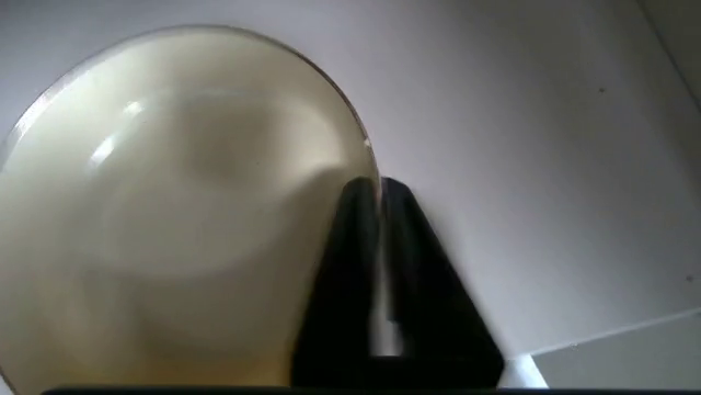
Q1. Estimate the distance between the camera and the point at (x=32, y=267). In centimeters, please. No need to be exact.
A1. 14cm.

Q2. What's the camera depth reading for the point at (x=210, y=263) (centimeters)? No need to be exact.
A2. 15cm.

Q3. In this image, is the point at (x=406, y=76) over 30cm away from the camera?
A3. No.

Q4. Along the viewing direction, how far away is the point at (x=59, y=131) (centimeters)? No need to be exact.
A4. 15cm.

